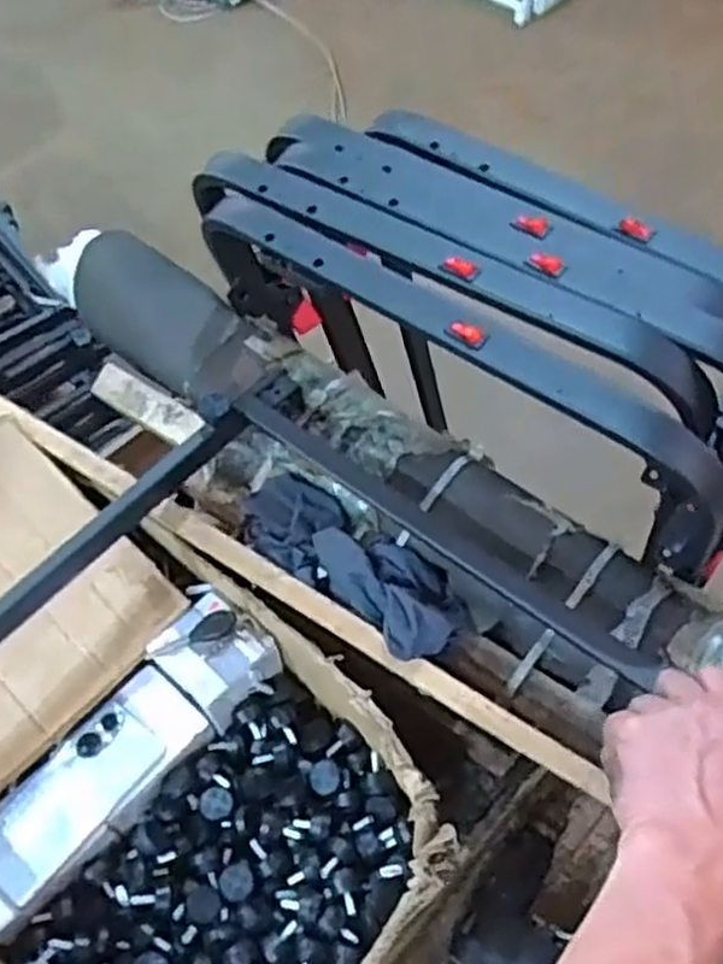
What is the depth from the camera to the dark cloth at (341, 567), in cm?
71.5
